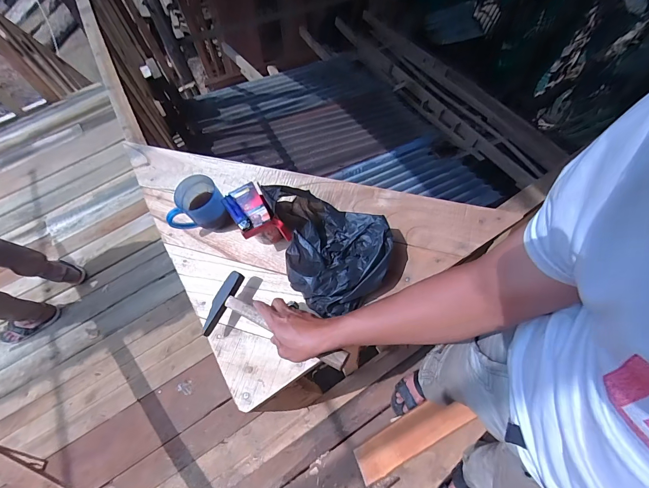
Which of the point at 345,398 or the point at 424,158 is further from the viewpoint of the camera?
the point at 424,158

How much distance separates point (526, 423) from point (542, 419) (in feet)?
0.118

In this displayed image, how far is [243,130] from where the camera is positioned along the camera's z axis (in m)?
2.521

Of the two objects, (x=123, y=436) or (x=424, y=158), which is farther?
(x=424, y=158)

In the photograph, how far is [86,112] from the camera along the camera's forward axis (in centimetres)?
202.5

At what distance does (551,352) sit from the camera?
338 mm

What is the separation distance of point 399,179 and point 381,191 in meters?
1.673

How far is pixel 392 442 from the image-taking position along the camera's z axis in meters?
1.105

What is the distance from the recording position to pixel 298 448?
118.6 cm

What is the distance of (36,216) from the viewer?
67.23 inches

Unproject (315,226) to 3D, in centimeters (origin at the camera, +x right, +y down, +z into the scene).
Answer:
(-1.7, -3.4, 62.5)

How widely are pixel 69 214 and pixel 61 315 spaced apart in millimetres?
535

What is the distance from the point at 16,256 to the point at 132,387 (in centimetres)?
68.4

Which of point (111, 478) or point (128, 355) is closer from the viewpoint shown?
point (111, 478)

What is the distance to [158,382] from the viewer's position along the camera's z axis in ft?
4.304

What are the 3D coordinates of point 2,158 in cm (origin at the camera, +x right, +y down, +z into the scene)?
(-193.2, -51.0, 195.7)

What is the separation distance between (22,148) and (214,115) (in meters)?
1.211

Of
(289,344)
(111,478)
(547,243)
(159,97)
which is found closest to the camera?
(547,243)

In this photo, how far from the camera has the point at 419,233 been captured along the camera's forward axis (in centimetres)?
63.8

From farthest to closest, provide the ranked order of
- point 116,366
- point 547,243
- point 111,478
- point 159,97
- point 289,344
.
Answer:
point 159,97, point 116,366, point 111,478, point 289,344, point 547,243

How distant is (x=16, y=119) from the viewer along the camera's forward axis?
2.002m

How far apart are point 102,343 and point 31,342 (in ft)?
1.031

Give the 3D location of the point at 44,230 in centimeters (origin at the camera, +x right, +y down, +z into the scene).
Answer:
(-141.3, -7.0, 164.8)
